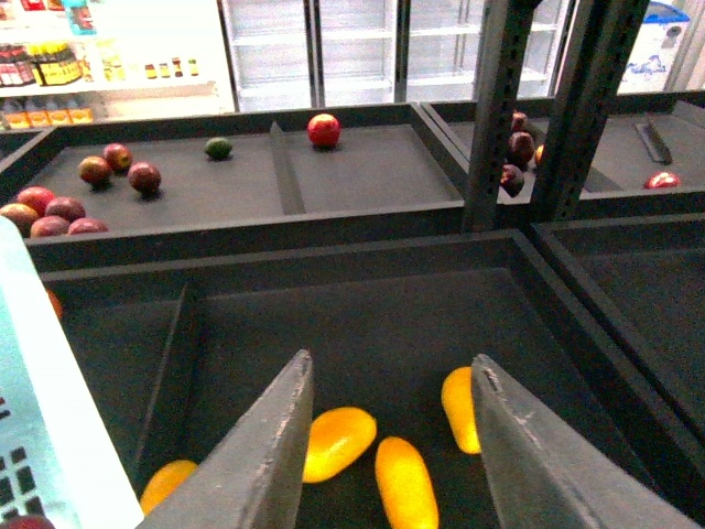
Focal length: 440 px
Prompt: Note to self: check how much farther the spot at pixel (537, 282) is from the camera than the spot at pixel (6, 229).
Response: 17.8 inches

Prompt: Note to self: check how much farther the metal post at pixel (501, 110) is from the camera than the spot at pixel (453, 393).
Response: 5.4 inches

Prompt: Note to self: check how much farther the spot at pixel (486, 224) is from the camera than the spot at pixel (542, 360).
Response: 6.8 inches

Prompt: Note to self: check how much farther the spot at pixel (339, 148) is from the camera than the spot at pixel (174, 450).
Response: 31.3 inches

